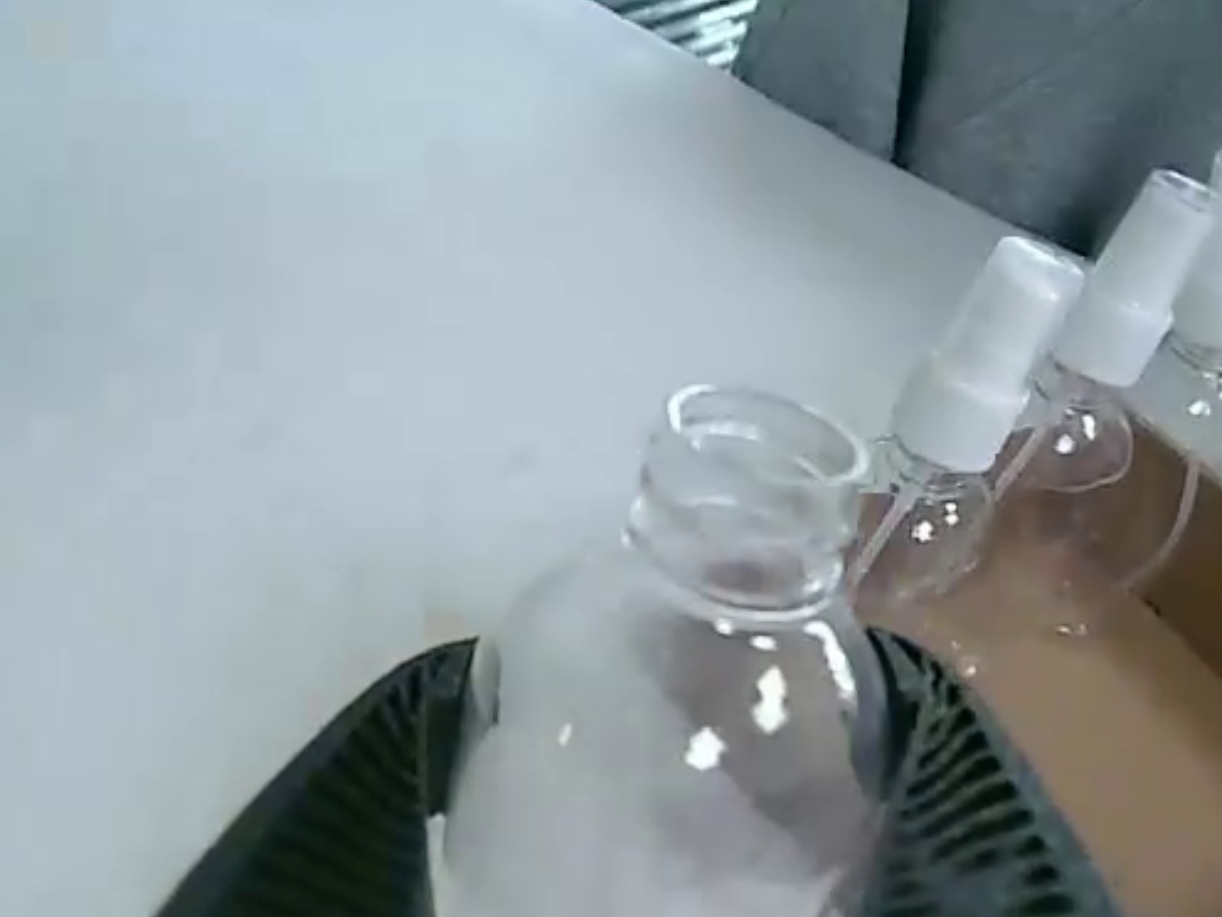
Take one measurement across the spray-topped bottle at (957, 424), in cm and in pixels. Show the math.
Physical size ≈ 2.3 cm
Endpoints: (897, 401), (1005, 443)
Apparent size = √((1005 - 897)² + (443 - 401)²) = 116 px
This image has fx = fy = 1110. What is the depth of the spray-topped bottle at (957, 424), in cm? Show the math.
Depth = focal length · physical size / apparent size = 1110 · 2.3 / 116 = 22.0 cm
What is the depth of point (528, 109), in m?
0.57
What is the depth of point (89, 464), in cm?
35.9
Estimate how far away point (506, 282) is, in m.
0.46
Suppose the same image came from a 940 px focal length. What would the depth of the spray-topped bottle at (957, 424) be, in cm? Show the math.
Depth = focal length · physical size / apparent size = 940 · 2.3 / 116 = 18.6 cm
